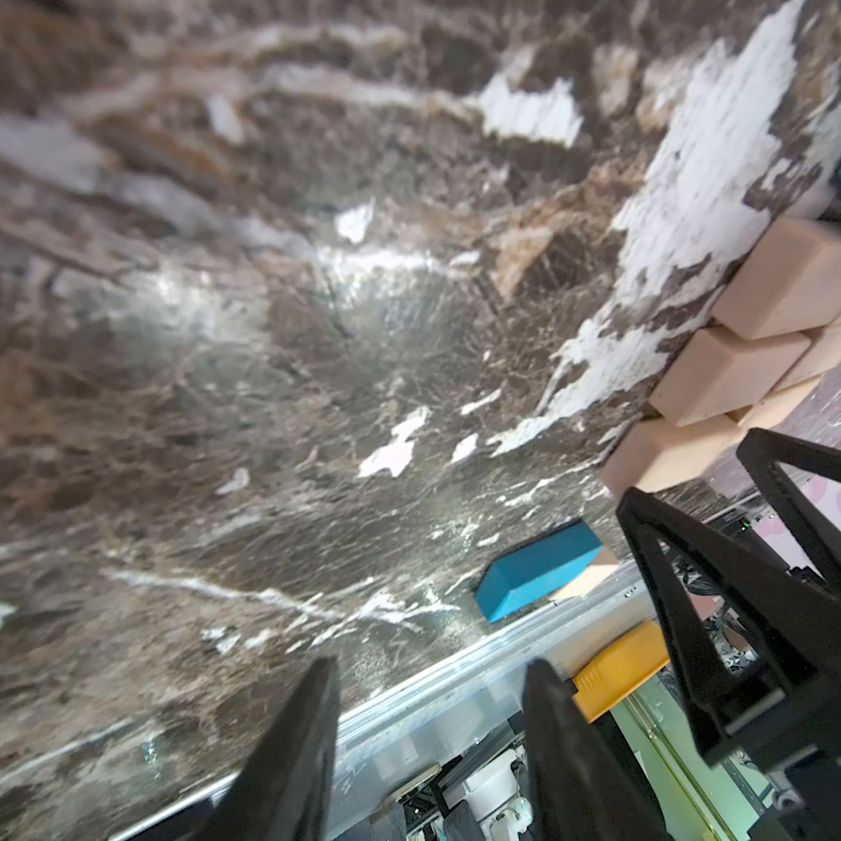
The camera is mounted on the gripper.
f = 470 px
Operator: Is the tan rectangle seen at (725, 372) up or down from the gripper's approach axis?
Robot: Up.
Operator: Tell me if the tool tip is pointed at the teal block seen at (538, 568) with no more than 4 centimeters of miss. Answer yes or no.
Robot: No.
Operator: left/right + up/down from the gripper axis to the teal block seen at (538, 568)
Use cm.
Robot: Right: 4.7 centimeters, down: 6.0 centimeters.
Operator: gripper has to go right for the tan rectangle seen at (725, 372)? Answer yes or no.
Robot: Yes.
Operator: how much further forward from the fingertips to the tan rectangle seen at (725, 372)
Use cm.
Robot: Approximately 7.5 centimeters.
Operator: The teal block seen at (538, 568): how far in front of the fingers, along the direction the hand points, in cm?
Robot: About 9.5 centimeters.
